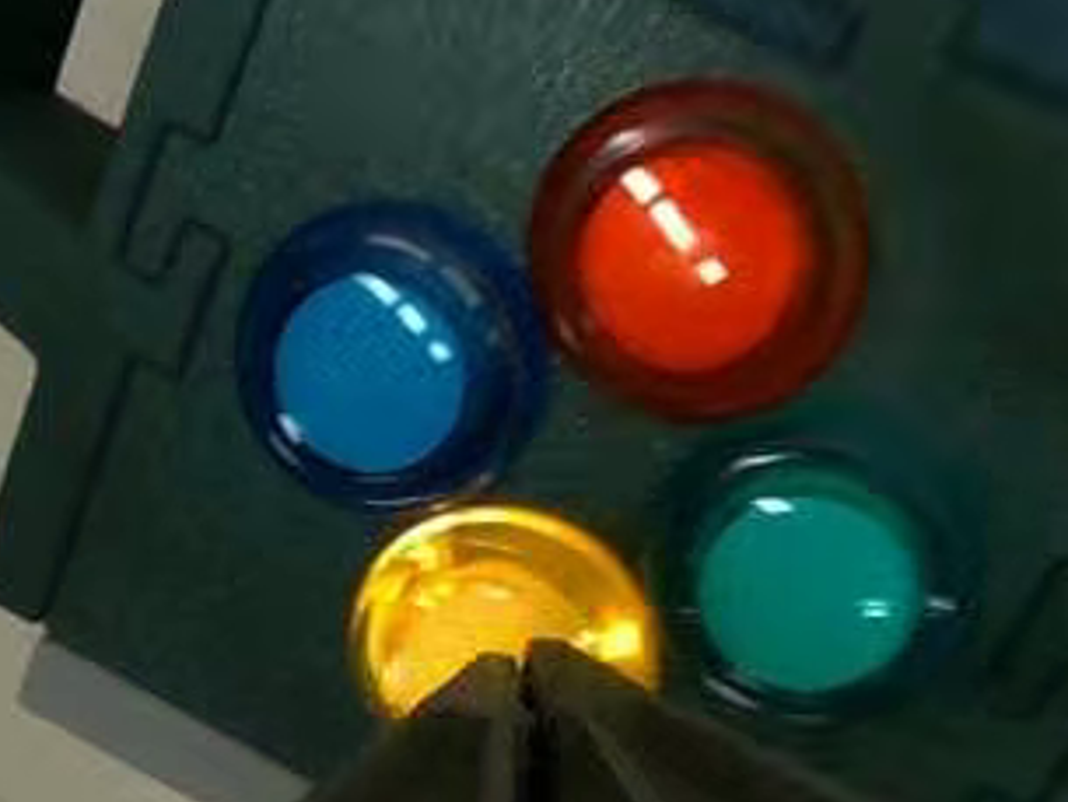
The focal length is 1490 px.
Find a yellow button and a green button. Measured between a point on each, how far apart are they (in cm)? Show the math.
Yellow button: pixel (502, 600), depth ≈ 15.3 cm
Green button: pixel (810, 576), depth ≈ 14.2 cm
Difference in the image plane ≈ 2.9 cm
Depth difference = 15.3 - 14.2 = 1.1 cm
Distance = √(difference in the image plane² + depth difference²) = √(2.9² + 1.1²) = 3.1 cm
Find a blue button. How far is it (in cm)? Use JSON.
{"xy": [390, 355], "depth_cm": 14.8}
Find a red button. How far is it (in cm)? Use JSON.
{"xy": [695, 250], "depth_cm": 13.8}
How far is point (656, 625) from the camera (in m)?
0.154
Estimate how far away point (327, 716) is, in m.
0.169
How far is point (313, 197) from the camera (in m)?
0.153
